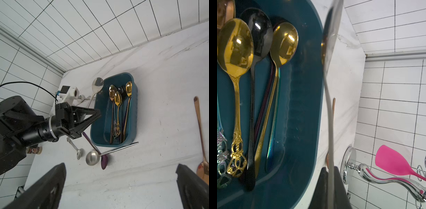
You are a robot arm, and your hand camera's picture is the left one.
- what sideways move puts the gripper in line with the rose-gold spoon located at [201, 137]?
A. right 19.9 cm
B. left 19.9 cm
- A. right 19.9 cm
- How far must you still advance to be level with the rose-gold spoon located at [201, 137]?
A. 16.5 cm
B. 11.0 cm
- A. 16.5 cm
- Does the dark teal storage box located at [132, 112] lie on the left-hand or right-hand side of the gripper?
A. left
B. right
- B. right
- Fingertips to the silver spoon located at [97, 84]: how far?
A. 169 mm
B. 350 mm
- B. 350 mm
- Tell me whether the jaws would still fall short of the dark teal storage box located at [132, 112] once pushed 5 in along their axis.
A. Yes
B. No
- A. Yes
